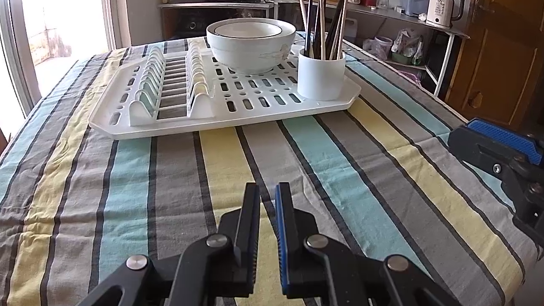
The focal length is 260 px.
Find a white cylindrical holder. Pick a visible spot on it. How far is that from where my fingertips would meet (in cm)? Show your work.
Where the fingertips would meet: pixel (269, 191), depth ≈ 13.1 cm
White cylindrical holder: pixel (321, 78), depth ≈ 34.3 cm
Ahead = object depth - fingertip depth = 34.3 - 13.1 = 21.2 cm
Right of the fingertips ≈ 6.9 cm
Down from the fingertips ≈ -9.6 cm
Straight-line distance = √(ahead² + right² + down²) = √(21.2² + 6.9² + (-9.6)²) = 24.3 cm
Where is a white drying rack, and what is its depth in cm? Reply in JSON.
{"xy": [157, 95], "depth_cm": 35.7}
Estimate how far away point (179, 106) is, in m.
0.34
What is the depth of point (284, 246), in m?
0.08
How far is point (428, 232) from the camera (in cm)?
19.1
